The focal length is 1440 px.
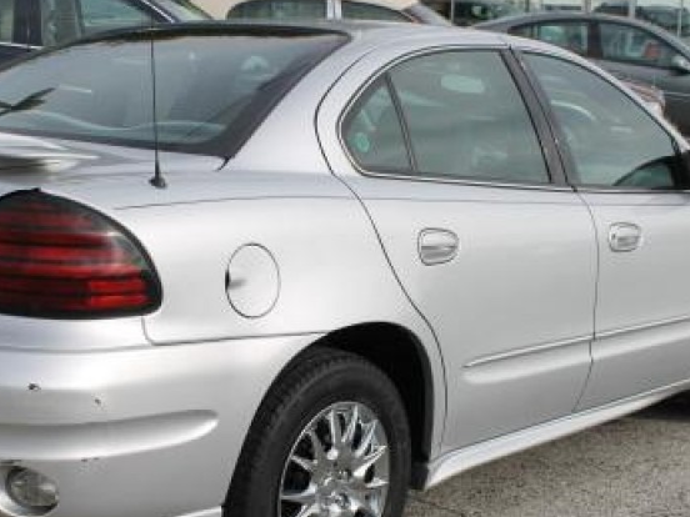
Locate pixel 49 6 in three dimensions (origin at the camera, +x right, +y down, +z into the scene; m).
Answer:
(-1.77, -1.51, 8.60)

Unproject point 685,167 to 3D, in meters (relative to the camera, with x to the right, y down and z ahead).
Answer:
(1.15, -0.31, 4.98)

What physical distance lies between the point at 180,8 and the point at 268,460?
6145 millimetres

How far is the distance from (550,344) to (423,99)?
2.65 ft

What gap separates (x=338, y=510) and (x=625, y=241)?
1.48m

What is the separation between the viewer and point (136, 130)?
3.76 meters

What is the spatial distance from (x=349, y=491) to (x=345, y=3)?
29.0 feet

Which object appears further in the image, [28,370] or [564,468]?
[564,468]

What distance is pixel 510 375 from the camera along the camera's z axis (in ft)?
13.4

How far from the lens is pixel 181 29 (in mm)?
4358

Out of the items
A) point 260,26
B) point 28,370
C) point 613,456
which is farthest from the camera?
point 613,456

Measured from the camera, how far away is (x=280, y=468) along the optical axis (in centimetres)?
334

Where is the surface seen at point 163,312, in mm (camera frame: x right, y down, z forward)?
(-390, 117, 3075)

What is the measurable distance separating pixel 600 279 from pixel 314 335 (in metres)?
1.35

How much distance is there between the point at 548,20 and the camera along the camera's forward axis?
1479 cm

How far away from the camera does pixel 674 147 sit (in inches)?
198

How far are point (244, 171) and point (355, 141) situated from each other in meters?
0.43

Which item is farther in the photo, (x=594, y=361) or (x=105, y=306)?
(x=594, y=361)

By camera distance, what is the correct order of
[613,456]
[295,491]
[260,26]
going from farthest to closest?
[613,456]
[260,26]
[295,491]

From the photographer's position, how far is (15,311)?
3010mm

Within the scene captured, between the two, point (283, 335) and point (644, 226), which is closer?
point (283, 335)

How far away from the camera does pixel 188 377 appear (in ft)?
10.2

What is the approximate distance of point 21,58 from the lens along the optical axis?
4518 mm
